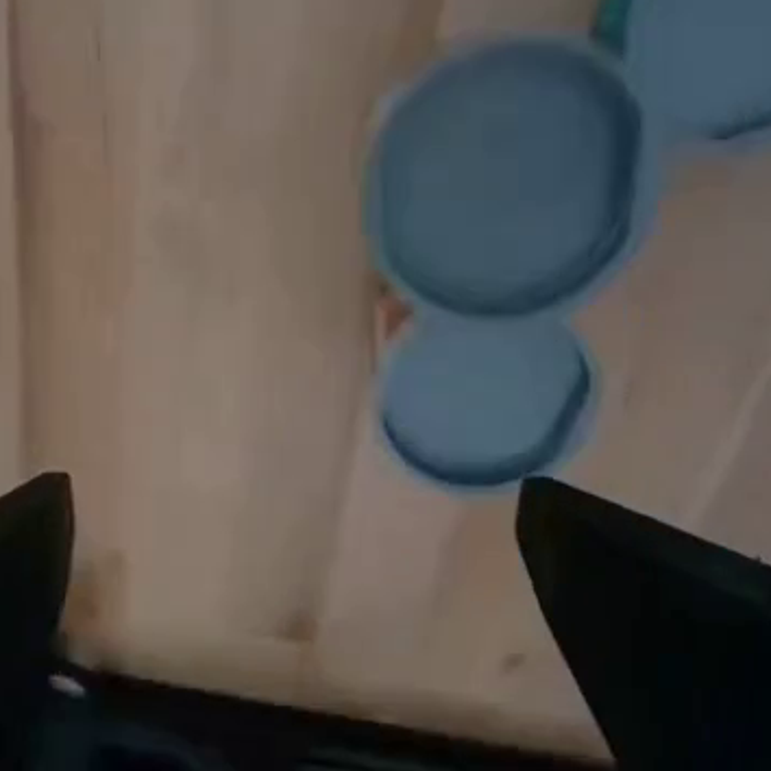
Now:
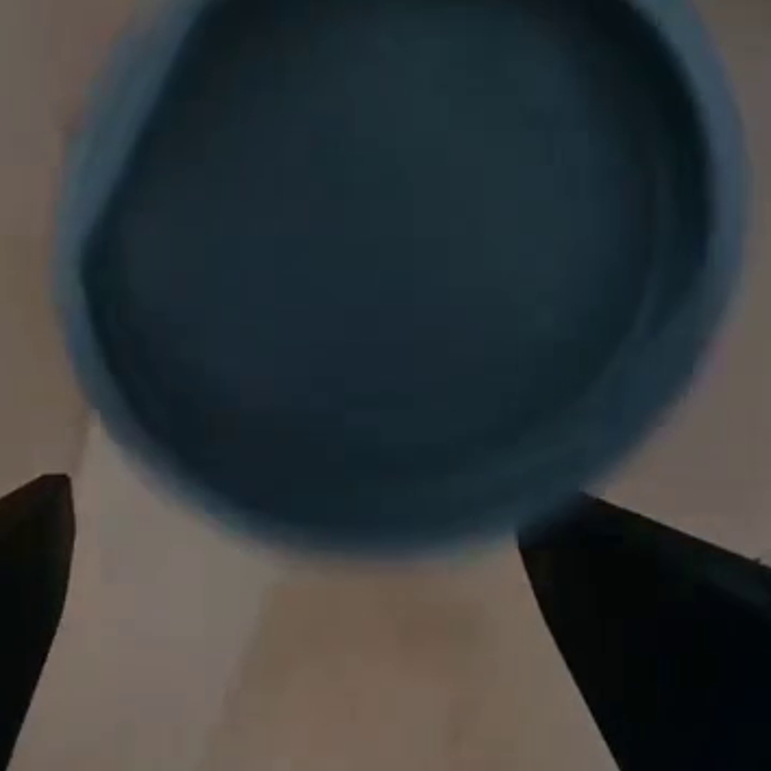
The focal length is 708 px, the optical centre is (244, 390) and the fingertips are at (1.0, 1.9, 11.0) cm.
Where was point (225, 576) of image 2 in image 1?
[428, 520]
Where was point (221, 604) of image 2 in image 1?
[432, 535]
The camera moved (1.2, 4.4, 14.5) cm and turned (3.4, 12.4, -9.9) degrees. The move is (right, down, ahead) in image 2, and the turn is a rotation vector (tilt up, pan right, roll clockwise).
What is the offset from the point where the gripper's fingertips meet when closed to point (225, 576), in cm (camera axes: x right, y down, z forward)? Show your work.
Match in image 1: (428, 520)
Lens distortion: too large to triangulate
Depth ≈ 15.8 cm
Right of the camera = (x - centre x) × depth / focal length = (225 - 244) × 15.8 / 708 = -0.4 cm
Down from the camera = (y - centre y) × depth / focal length = (576 - 390) × 15.8 / 708 = 4.2 cm
From the fingertips = (right, down, depth) - fingertips = (-0.4, 4.2, 15.8) - (1.0, 1.9, 11.0) = (-1.4, 2.3, 4.8) cm
Would closing now pinch that exact spot? no
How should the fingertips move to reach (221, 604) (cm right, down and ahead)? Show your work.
Match in image 1: (432, 535)
Lens distortion: too large to triangulate
Depth ≈ 16.1 cm
Right of the camera = (x - centre x) × depth / focal length = (221 - 244) × 16.1 / 708 = -0.5 cm
Down from the camera = (y - centre y) × depth / focal length = (604 - 390) × 16.1 / 708 = 4.9 cm
From the fingertips = (right, down, depth) - fingertips = (-0.5, 4.9, 16.1) - (1.0, 1.9, 11.0) = (-1.5, 3.0, 5.1) cm
Would closing now pinch that exact spot? no
